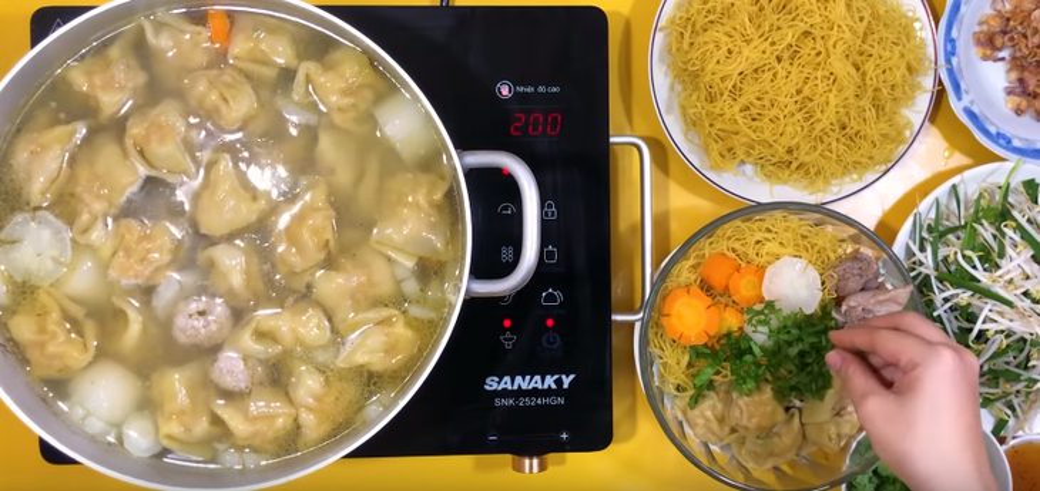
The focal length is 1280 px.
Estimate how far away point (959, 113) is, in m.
0.83
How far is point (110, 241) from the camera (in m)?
0.70
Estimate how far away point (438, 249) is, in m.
0.72
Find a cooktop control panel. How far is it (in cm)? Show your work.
Position in the image: (566, 298)
Opposite edges: (485, 7), (536, 451)
Span in the image = √((536 − 485)² + (451 − 7)²) = 447 px
True span ≈ 28.0 cm
Depth = focal length × true span ÷ span in the image = 1280 × 28.0 ÷ 447 = 80.2 cm
